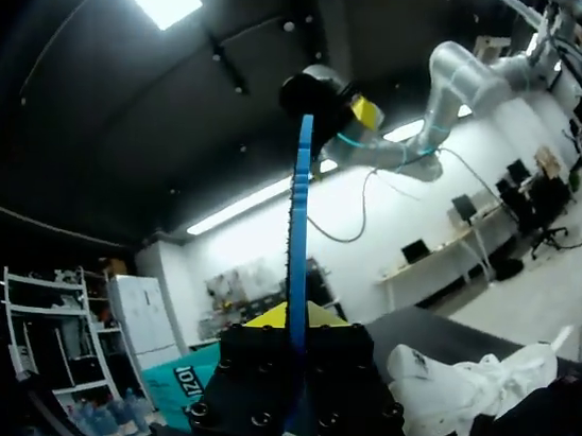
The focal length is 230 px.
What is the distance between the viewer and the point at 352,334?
0.251 ft

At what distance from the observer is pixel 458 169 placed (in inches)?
114.03

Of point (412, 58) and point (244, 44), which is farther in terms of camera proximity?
point (412, 58)

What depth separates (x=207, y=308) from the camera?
11.231 feet

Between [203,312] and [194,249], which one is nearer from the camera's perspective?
[203,312]

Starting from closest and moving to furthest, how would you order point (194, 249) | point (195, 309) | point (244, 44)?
1. point (244, 44)
2. point (195, 309)
3. point (194, 249)

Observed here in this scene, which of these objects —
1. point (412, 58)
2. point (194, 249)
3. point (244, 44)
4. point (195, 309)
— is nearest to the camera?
point (244, 44)

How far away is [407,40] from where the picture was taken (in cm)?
212.8

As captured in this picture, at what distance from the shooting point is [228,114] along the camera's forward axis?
2553 mm

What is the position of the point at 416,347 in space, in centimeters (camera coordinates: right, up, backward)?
(27.6, -28.8, -37.9)

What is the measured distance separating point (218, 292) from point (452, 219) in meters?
3.90

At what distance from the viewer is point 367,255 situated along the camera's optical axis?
2987 mm

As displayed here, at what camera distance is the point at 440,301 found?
244.6cm

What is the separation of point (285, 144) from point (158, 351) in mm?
3597

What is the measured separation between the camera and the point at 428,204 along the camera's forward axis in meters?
2.93

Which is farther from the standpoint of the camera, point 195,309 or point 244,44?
point 195,309

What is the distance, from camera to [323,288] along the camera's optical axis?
106.75 inches

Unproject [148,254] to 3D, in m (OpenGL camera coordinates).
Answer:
(-2.479, -0.620, -3.290)

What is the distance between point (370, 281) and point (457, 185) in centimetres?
210.8

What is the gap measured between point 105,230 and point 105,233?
0.271 feet

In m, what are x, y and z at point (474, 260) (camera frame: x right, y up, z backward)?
(2.799, -0.652, -2.547)

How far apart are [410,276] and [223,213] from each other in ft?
9.41

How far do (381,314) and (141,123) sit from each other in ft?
12.85
